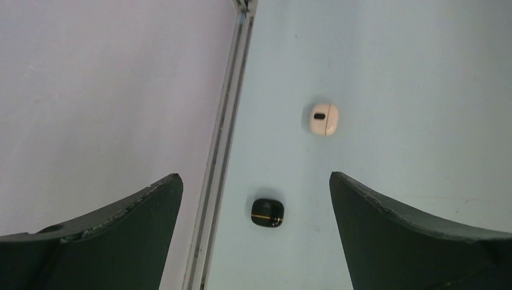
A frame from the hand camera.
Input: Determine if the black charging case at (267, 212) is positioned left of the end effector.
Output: no
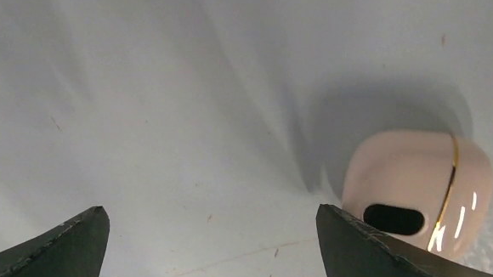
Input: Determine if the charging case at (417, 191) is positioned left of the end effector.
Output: no
